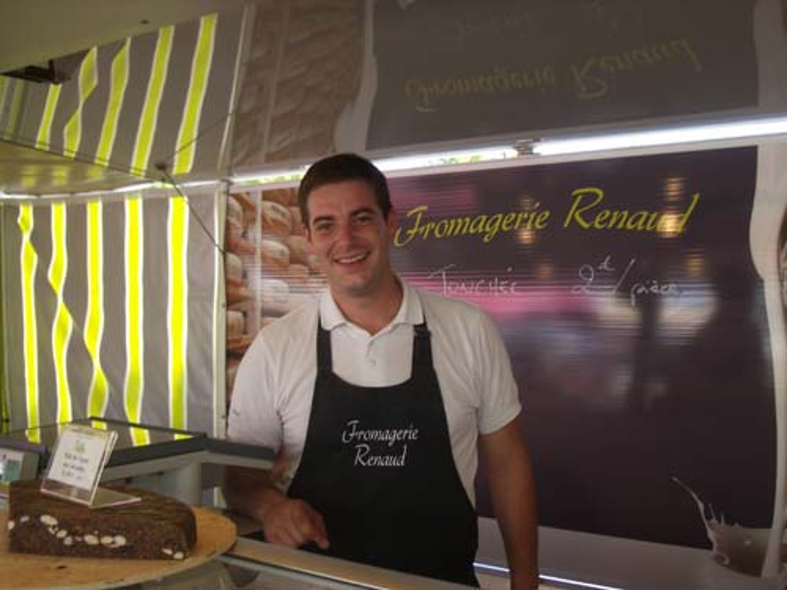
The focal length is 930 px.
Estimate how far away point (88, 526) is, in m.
1.288
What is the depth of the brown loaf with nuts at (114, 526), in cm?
131.5
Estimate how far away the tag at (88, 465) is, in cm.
135.0
